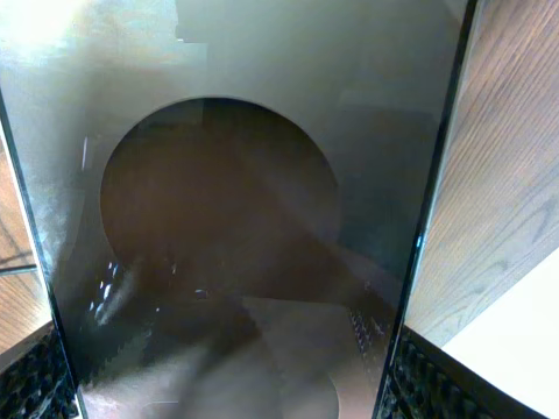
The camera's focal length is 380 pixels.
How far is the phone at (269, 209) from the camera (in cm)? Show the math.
True size ≈ 8.3 cm
Edges: (23, 209), (430, 209)
Size in the image = 430 - 23 = 407 px
Distance = focal length * true size / size in the image = 380 * 8.3 / 407 = 7.7 cm
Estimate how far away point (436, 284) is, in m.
0.53
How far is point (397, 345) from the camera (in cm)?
8.3
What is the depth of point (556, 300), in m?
0.56
